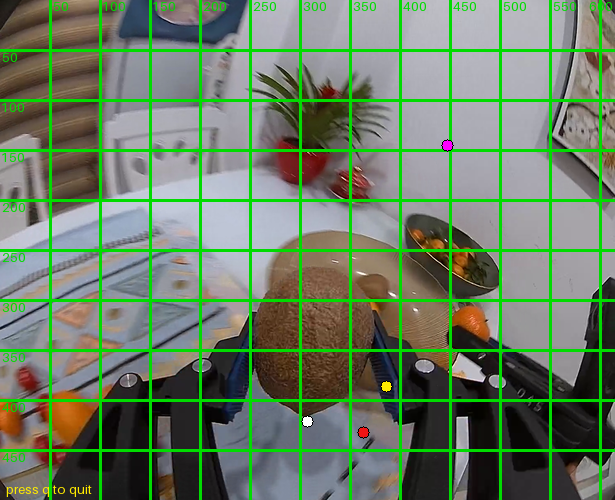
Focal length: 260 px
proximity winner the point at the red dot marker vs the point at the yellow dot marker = the point at the yellow dot marker
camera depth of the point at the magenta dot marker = 0.555 m
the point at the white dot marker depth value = 0.214 m
